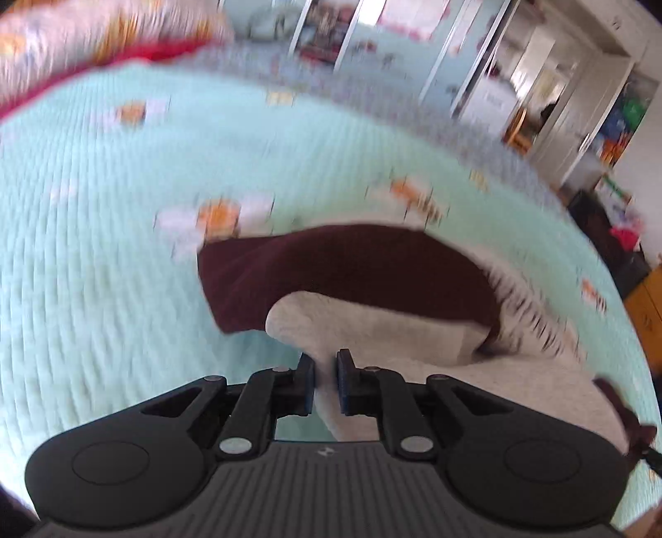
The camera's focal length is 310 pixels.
The vector from the spot at 99,344 to the bed at 104,248 has a length of five inches.
The distance from the camera to the spot at 483,190 is thirty inches.
Ranking the bed at 104,248 and the spot at 323,183 by depth, the farther comes out as the spot at 323,183.
The z-distance from the camera to the spot at 492,181 is thirty-four inches.
